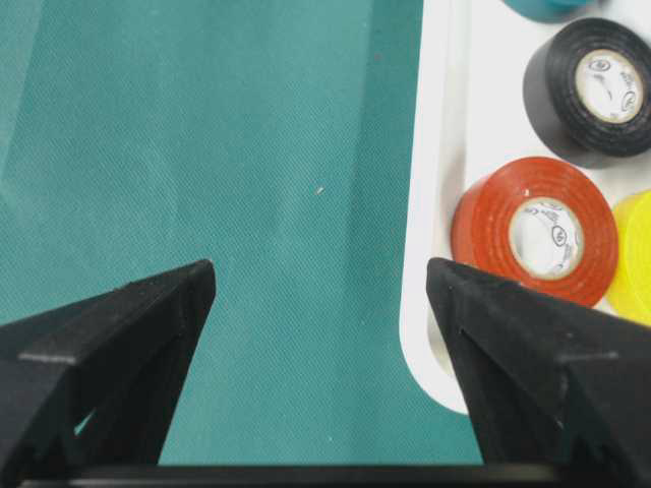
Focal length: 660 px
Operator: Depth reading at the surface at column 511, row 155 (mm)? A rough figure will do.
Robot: 314
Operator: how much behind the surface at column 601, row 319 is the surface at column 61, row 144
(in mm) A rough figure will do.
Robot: 162
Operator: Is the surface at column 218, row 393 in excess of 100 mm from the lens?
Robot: Yes.
